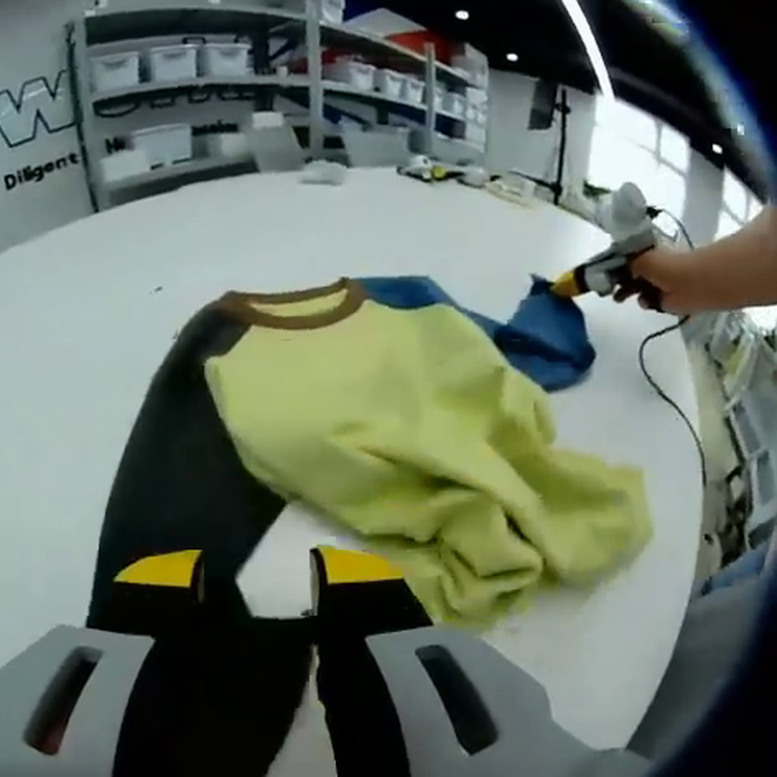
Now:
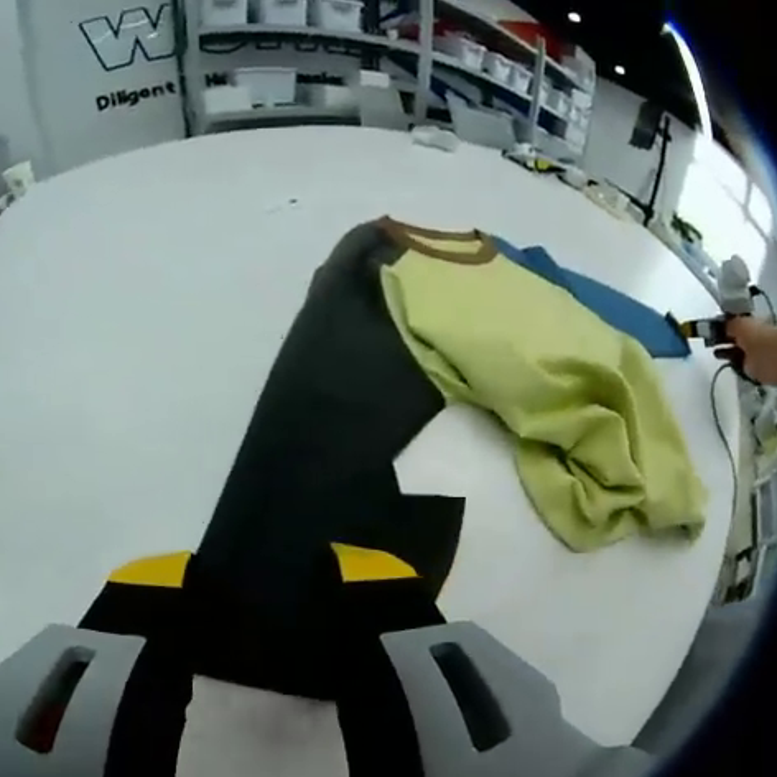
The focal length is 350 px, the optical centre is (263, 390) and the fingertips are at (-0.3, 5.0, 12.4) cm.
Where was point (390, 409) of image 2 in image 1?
[229, 518]
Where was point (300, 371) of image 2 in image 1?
[135, 490]
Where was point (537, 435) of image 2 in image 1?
[385, 530]
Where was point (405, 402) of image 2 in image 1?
[242, 509]
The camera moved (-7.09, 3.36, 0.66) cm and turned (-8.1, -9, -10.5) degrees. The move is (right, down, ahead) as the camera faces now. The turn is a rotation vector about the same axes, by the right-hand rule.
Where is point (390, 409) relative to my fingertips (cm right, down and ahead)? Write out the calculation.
Match in image 1: (229, 518)
Lens distortion: too large to triangulate
Estimated depth: about 17.2 cm
Right of the camera: about 6.6 cm
Down from the camera: about 1.0 cm
Offset = (right, down, depth) - fingertips = (6.6, 1.0, 17.2) - (-0.3, 5.0, 12.4) = (6.9, -4.0, 4.8) cm
Between the fingers? no
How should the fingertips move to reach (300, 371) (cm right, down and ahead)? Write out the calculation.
Match in image 1: (135, 490)
Lens distortion: too large to triangulate
Estimated depth: about 18.8 cm
Right of the camera = (x - centre x) * depth / focal length = (300 - 263) * 18.8 / 350 = 2.0 cm
Down from the camera = (y - centre y) * depth / focal length = (371 - 390) * 18.8 / 350 = -1.0 cm
Offset = (right, down, depth) - fingertips = (2.0, -1.0, 18.8) - (-0.3, 5.0, 12.4) = (2.3, -6.0, 6.4) cm
Between the fingers? no
